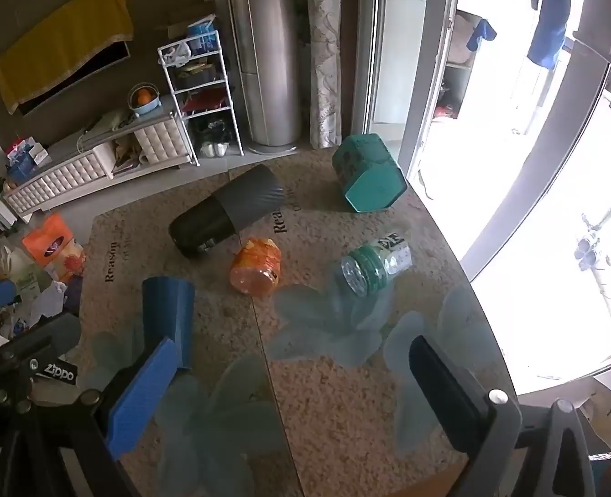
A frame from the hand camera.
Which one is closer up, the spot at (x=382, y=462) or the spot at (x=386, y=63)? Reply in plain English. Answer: Should be the spot at (x=382, y=462).
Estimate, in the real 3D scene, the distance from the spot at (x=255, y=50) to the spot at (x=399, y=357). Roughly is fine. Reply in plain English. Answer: About 58 inches.
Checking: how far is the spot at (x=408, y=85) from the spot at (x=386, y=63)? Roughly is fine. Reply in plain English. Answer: About 9 inches apart.
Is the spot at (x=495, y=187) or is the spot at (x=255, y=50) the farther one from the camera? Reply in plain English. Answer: the spot at (x=495, y=187)
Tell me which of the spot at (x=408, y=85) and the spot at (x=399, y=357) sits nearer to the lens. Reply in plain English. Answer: Going with the spot at (x=399, y=357).
